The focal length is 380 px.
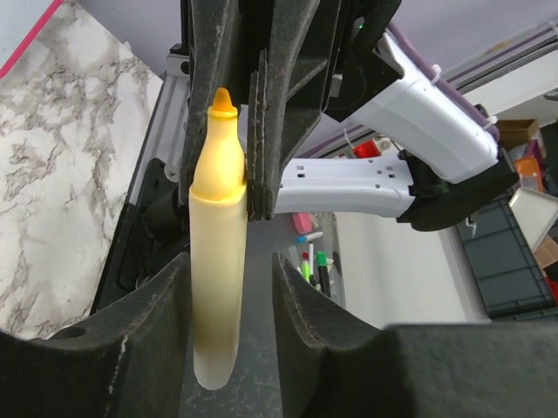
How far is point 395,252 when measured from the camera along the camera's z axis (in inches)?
101.26

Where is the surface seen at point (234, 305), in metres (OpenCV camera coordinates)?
(-0.014, 0.030, 0.118)

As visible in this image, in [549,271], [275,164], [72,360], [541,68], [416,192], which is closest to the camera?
[72,360]

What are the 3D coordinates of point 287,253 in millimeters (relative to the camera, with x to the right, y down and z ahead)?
(15, 88, 746)

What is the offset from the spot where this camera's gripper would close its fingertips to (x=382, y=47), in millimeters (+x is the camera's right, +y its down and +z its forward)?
(91, -134, 123)

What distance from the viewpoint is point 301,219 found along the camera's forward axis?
818mm

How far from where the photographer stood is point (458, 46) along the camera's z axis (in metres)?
0.638

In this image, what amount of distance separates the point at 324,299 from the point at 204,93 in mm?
66

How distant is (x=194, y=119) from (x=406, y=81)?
22.6 cm

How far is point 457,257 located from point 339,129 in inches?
75.93

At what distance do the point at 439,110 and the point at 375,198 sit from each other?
0.123 m

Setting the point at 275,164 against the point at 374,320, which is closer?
the point at 275,164

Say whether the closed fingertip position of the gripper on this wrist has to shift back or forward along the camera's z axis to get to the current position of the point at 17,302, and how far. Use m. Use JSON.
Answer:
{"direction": "forward", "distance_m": 0.163}

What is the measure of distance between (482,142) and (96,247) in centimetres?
40.3

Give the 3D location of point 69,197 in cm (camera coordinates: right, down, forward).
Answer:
(-22.7, -1.3, 39.2)

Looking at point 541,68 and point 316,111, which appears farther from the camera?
point 541,68

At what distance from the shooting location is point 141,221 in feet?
1.487

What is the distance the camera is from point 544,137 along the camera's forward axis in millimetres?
3022

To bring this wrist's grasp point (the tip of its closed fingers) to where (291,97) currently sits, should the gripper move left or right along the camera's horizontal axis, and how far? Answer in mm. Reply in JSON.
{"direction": "right", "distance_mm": 24}

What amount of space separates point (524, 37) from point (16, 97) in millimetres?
700

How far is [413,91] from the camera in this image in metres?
0.297

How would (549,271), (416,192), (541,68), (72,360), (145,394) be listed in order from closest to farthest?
(72,360) → (145,394) → (416,192) → (541,68) → (549,271)

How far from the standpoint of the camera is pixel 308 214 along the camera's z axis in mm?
849

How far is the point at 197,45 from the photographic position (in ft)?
0.367

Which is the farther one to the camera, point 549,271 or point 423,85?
point 549,271

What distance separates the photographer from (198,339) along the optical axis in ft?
0.403

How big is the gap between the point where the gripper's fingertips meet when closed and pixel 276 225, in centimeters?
60.0
